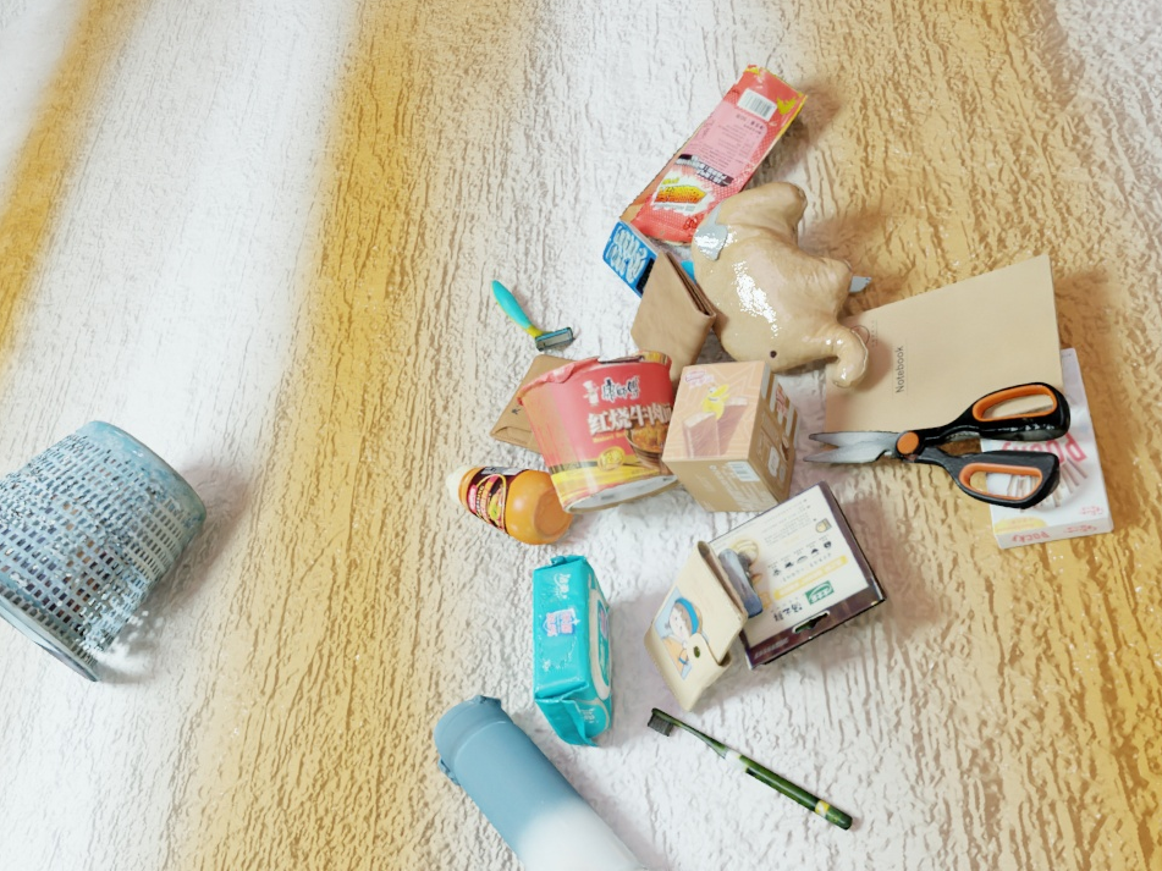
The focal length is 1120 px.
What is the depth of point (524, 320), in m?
1.155
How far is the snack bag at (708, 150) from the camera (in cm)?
116.2
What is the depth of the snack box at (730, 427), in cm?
94.2
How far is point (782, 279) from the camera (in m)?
0.968
